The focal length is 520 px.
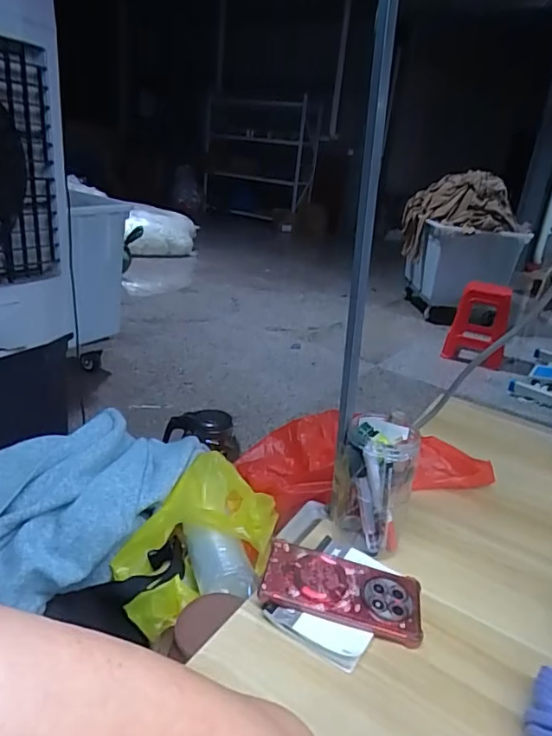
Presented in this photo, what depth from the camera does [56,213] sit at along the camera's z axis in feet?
5.048

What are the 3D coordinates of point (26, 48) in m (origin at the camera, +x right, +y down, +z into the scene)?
(-0.639, -0.818, 1.319)

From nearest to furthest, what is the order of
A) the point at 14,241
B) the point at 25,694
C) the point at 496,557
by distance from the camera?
the point at 25,694 < the point at 496,557 < the point at 14,241

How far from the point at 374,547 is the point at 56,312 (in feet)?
4.352

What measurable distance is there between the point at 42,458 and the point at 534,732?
2.084 ft

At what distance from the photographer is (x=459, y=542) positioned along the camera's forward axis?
646 mm

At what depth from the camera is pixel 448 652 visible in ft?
1.649

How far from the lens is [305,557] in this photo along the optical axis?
0.564m

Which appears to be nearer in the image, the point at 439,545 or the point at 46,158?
the point at 439,545

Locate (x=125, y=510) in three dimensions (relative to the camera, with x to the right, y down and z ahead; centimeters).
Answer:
(-20.3, 19.3, 69.7)

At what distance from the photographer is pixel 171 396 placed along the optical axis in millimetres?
2372

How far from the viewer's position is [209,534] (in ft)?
2.202

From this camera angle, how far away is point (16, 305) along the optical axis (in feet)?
4.880

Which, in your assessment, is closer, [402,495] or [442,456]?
[402,495]

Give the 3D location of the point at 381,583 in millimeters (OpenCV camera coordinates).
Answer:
(113, 230, 550)

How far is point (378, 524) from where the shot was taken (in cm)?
59.3

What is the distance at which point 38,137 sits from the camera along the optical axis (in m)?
1.444

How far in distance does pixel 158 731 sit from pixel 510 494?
0.704 metres

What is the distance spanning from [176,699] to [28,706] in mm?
48

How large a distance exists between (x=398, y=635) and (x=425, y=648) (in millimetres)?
29

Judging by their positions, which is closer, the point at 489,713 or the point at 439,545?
the point at 489,713

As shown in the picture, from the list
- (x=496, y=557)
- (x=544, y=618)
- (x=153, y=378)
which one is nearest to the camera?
(x=544, y=618)

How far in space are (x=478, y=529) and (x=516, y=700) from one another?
0.239 m
